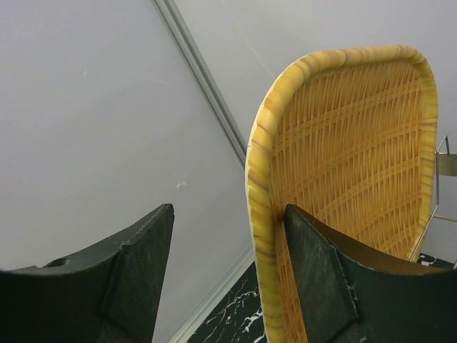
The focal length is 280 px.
(1) How far must the fingertips go to be at the upright woven plate @ x=343, y=164 in inches? No need to be exact. Just the number.
Solution: 3
